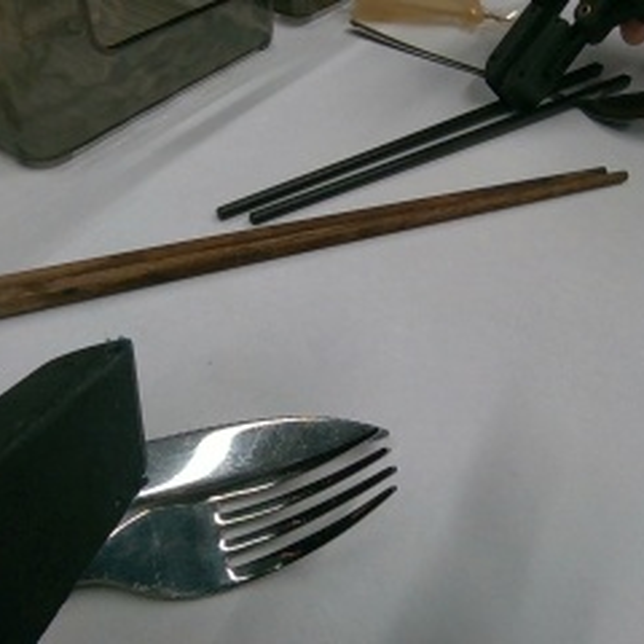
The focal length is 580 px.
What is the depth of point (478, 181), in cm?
24.6
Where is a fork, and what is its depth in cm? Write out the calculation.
Pixel: (216, 532)
Edge pixels: (229, 490), (250, 582)
Apparent span = √((250 - 229)² + (582 - 490)²) = 94 px
Real span ≈ 2.1 cm
Depth = focal length · real span / apparent span = 580 · 2.1 / 94 = 13.0 cm
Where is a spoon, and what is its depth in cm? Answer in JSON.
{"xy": [615, 111], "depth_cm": 28.7}
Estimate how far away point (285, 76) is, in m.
0.280
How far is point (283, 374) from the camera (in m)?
0.168
